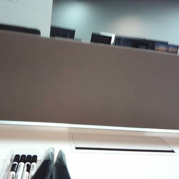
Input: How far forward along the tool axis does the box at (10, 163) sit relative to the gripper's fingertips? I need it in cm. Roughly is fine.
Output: The approach-axis offset between the TCP and the box at (10, 163) is 24cm.
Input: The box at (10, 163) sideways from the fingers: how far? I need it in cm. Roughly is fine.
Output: With respect to the gripper tips, the lateral displacement of the box at (10, 163) is 16cm left.
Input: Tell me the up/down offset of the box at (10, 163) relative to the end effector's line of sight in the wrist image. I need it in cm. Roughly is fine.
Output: In the tool frame, the up-or-down offset from the tool line to the box at (10, 163) is 32cm down.
